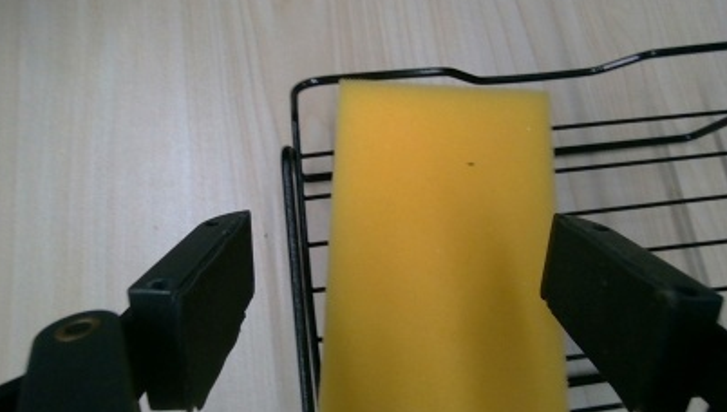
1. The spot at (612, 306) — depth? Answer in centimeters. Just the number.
7.3
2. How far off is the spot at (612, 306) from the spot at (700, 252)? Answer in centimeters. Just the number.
16.4
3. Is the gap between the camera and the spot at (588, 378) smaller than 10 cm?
Nope
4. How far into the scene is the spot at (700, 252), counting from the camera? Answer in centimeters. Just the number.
18.9
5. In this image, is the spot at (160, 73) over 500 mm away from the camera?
Nope
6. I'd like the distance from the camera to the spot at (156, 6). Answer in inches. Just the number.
8.2
